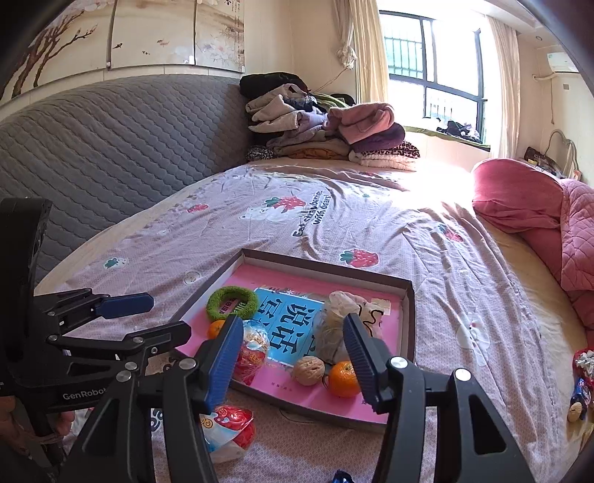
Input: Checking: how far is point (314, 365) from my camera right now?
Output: 8.7 in
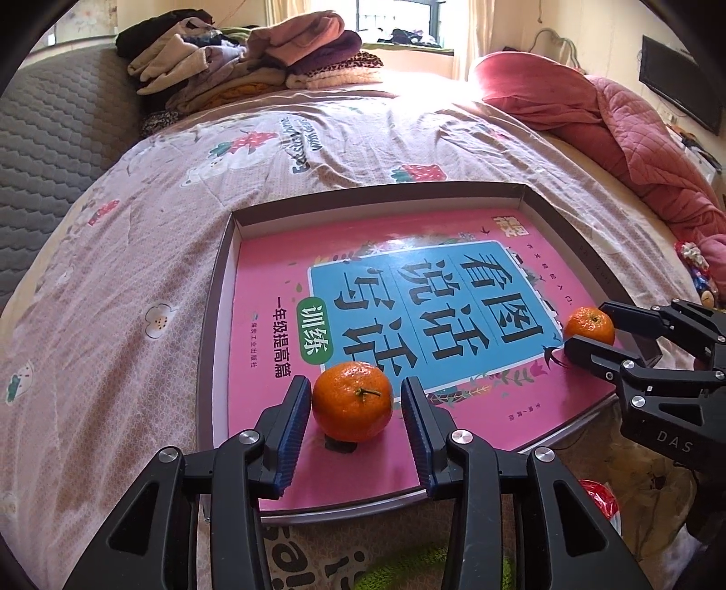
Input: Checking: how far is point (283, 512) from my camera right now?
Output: 4.2 in
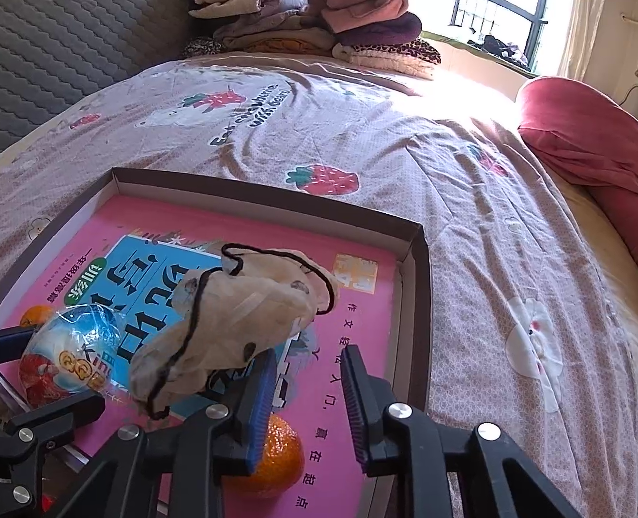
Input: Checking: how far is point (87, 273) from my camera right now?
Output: 7.2 in
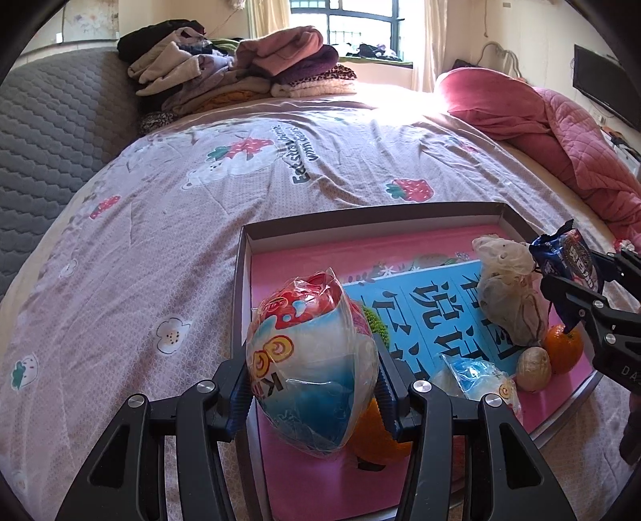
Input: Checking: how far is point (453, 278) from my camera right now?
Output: 7.5 in
